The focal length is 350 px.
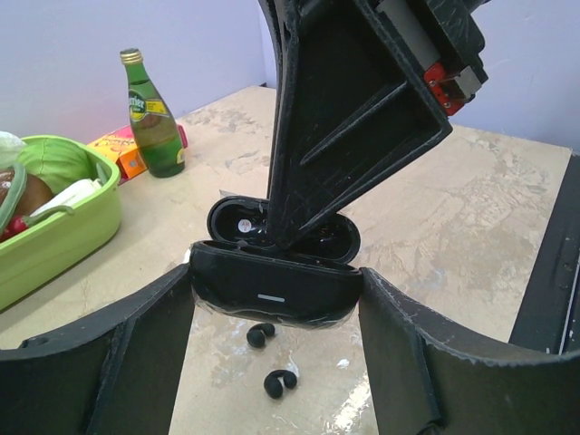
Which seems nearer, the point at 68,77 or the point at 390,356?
the point at 390,356

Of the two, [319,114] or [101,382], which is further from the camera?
[319,114]

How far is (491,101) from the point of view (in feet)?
2.068

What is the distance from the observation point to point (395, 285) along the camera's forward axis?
365 millimetres

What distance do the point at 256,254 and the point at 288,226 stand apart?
1.8 cm

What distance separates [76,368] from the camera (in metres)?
0.067

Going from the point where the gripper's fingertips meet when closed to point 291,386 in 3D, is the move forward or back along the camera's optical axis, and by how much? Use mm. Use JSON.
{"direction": "forward", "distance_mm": 134}

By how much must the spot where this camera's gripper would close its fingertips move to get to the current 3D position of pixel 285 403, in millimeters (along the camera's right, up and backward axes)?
(0, -121, -130)

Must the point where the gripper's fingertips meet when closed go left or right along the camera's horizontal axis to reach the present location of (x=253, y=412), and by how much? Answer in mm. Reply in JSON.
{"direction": "left", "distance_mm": 25}

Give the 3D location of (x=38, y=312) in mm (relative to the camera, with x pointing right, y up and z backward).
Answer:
(-271, -97, -368)

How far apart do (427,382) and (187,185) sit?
51.5 cm

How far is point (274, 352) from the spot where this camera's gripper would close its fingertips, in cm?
19.0

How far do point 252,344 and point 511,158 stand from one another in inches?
19.15

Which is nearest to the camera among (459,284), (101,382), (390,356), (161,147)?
(101,382)

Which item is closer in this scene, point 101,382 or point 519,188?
point 101,382

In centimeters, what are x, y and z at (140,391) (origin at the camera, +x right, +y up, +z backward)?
(-4.2, -4.6, -9.5)

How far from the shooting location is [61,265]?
0.399 metres

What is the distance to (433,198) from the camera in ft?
1.570

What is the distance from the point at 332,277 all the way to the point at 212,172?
47.6 centimetres

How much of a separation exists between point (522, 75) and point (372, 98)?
1.986 feet

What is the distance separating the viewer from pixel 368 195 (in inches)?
19.39

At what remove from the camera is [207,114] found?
0.771 meters

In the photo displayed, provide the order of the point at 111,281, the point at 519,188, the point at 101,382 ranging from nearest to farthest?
the point at 101,382
the point at 111,281
the point at 519,188

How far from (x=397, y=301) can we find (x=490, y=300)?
0.289 m

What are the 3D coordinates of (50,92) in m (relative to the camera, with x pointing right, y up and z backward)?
(-0.390, 0.202, -0.554)

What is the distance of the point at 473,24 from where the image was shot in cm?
11.3

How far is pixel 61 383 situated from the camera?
6.3 centimetres
